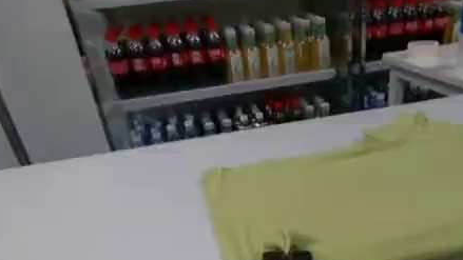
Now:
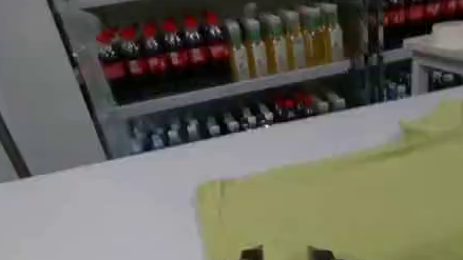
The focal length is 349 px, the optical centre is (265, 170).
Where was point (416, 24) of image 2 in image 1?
[396, 39]
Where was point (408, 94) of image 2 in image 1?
[385, 102]
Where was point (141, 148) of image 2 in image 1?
[140, 139]
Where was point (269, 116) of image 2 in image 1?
[259, 115]
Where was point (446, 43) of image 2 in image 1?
[418, 60]
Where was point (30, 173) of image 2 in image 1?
[29, 160]
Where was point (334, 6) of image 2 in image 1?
[323, 19]
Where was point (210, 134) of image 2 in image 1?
[205, 129]
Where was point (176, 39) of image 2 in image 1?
[178, 41]
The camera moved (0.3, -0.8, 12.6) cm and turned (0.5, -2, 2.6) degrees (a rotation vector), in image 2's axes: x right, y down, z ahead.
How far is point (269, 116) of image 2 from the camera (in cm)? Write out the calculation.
Same point in image 1: (259, 115)
Lens distortion: small
Corrected for the turn = (259, 115) rotated by (-0.5, 2, -2.6) degrees = (269, 118)
Shift in y = 118 - 116 = 2 px, too small to triangulate
Estimated depth: about 133.4 cm
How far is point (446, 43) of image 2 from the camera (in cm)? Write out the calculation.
Same point in image 1: (418, 60)
Lens distortion: small
Corrected for the turn = (418, 60) rotated by (-0.5, 2, -2.6) degrees = (427, 54)
Shift in x = 427 - 446 = -19 px
Pixels from centre = 427 - 265 = 162 px
Depth = (focal length * move right - pixels from centre * move ahead) / shift = (349 * 0.3 - 162 * 12.6) / (-19) = (104.7 - 2041.2) / (-19) = -1936.5 / (-19) = 101.9 cm
